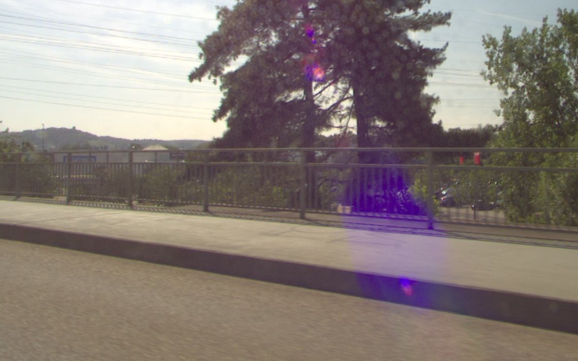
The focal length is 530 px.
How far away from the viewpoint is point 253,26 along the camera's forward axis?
1598cm

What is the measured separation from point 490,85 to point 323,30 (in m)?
31.3

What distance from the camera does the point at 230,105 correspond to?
13872 mm

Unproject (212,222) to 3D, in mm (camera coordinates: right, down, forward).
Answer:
(-1266, 681, 9372)

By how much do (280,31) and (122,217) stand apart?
7.66 m

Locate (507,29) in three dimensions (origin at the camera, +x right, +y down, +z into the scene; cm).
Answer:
(1724, -1139, 3985)

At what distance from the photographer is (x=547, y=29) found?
39.3 metres

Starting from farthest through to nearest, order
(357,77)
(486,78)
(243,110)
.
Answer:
(486,78) → (357,77) → (243,110)

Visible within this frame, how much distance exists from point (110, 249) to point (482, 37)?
39.5 m

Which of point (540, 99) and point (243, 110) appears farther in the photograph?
point (540, 99)

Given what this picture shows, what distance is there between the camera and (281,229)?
8.36 metres

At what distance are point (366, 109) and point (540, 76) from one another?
27.4 meters

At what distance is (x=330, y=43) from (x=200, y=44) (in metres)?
4.16

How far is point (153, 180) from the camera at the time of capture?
40.8 ft

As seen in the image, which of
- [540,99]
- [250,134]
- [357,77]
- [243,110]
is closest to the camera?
[243,110]

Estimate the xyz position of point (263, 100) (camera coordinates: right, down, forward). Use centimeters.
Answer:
(-72, -229, 1600)

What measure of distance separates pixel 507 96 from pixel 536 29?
219 inches

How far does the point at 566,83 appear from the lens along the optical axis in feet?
137

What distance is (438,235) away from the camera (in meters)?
7.59

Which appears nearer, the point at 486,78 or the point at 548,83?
the point at 548,83

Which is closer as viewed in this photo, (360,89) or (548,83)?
(360,89)

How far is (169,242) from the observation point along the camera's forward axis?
297 inches

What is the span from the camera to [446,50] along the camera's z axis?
19.9m
